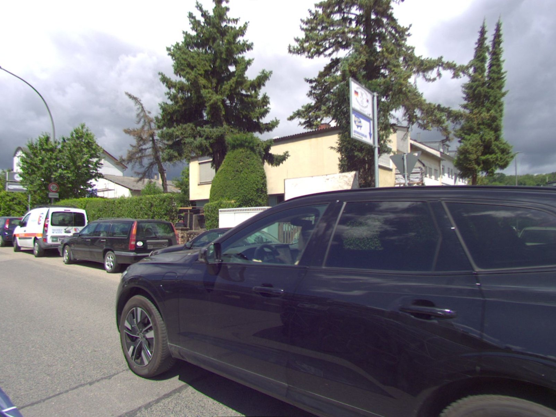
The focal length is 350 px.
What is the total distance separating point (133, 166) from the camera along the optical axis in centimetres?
1738

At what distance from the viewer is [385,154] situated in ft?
34.7

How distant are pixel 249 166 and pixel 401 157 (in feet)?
16.1

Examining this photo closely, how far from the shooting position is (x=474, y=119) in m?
13.2

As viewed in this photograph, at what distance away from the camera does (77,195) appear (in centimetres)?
2269

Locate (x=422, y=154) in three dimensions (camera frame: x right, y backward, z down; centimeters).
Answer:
(385, -957, -141)

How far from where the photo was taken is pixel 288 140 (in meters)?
21.6

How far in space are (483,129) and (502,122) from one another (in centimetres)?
92

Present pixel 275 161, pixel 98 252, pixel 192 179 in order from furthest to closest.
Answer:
pixel 192 179 > pixel 275 161 > pixel 98 252

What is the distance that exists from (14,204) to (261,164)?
3343 centimetres

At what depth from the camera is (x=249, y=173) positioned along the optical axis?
1189cm

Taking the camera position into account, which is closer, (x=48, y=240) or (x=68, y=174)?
(x=48, y=240)

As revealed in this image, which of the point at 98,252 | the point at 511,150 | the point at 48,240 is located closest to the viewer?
the point at 98,252

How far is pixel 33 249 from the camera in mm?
12124

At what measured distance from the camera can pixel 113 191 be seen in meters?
37.5

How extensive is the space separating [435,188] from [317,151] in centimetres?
1859

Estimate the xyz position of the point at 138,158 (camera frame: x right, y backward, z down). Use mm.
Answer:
(-6871, -16699, -2394)

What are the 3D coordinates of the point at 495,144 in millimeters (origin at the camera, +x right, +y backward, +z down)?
(11314, -18884, -3281)

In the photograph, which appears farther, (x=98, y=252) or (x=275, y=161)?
(x=275, y=161)

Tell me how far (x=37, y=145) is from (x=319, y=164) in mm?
17509

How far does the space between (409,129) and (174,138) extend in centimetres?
970

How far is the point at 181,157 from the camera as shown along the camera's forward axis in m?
14.8

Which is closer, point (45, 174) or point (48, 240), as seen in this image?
point (48, 240)
